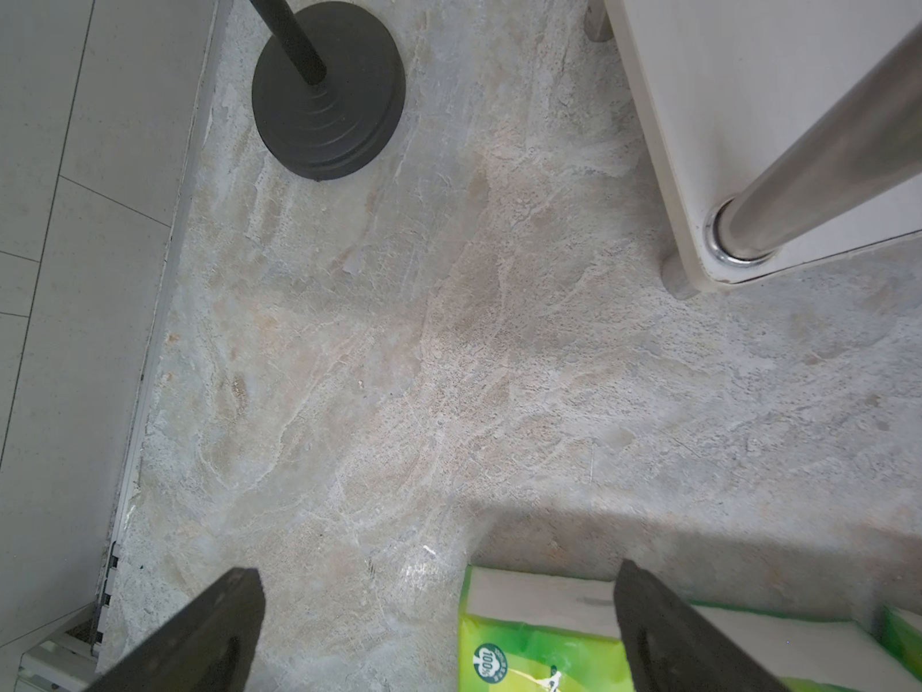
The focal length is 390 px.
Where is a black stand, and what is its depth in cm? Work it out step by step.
Position in the image: (331, 75)
Edge pixels: (252, 90), (404, 90)
Apparent span = 404 - 252 = 152 px
Actual span ~ 11.0 cm
Depth = focal length * actual span / apparent span = 390 * 11.0 / 152 = 28.2 cm
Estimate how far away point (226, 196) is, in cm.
29.2
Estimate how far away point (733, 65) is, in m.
0.170
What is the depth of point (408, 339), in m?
0.258
